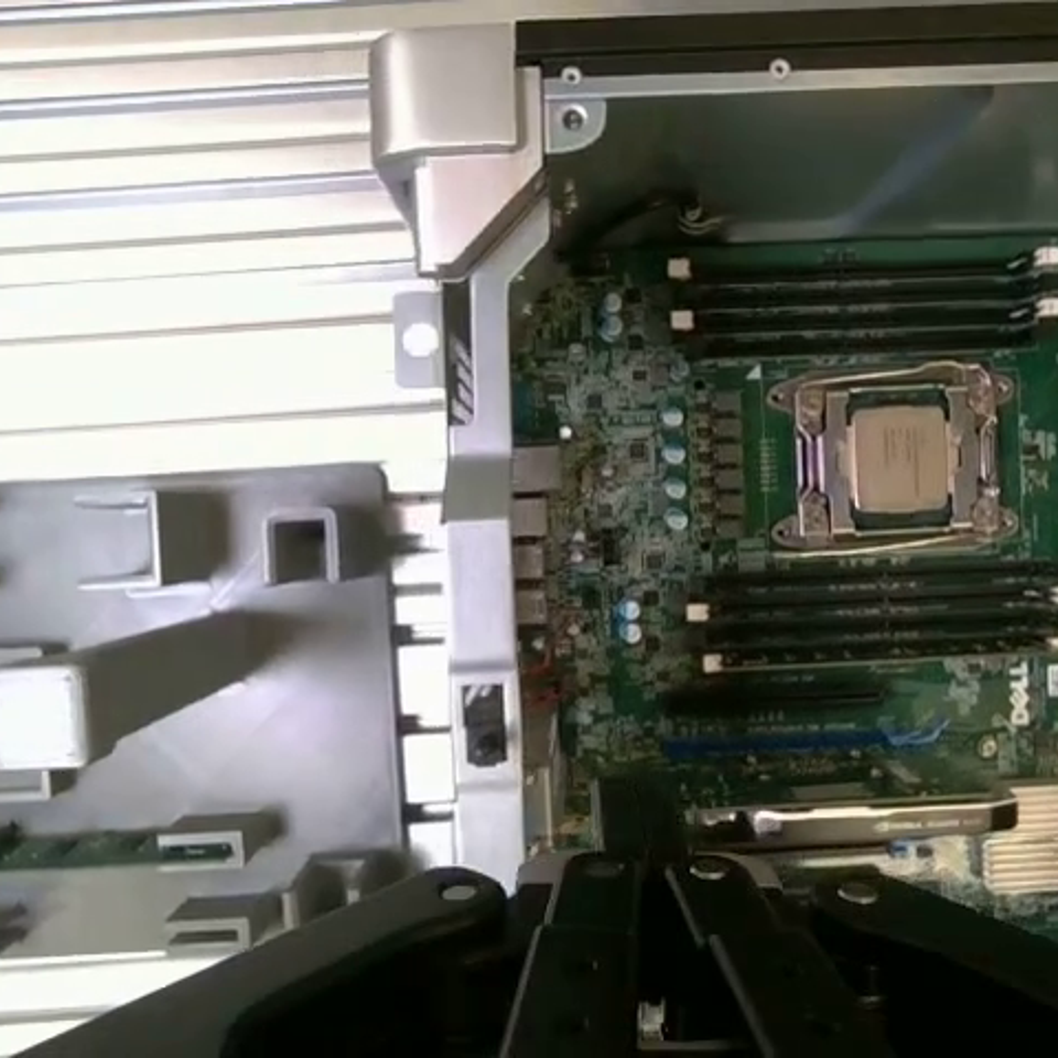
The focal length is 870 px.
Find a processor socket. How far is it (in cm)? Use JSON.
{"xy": [895, 446], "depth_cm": 35.1}
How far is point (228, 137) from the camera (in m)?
0.377
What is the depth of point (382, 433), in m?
0.378
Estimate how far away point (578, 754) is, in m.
0.360
